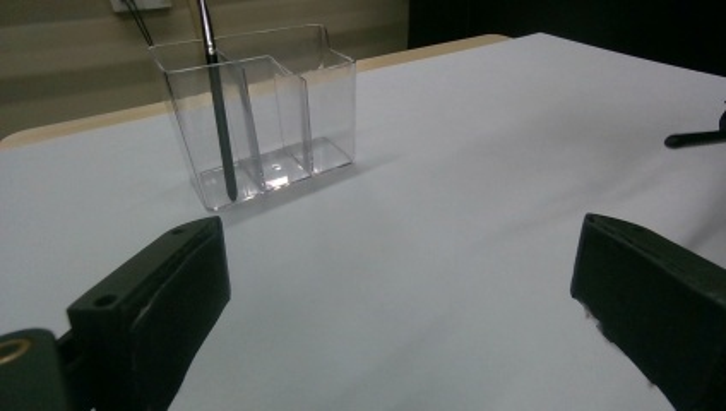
Which is nearer to the camera, would you say: the spot at pixel (x=47, y=31) or the spot at pixel (x=341, y=322)?
=> spot at pixel (x=341, y=322)
For the spot at pixel (x=569, y=233) and the spot at pixel (x=485, y=394), whose distance to the camera is larger?
=> spot at pixel (x=569, y=233)
What's nearer the camera in this picture, the spot at pixel (x=204, y=33) or the spot at pixel (x=29, y=168)?
=> spot at pixel (x=204, y=33)
Would the spot at pixel (x=386, y=148) be more than 10 cm from the camera in this shot? Return a boolean.
=> True
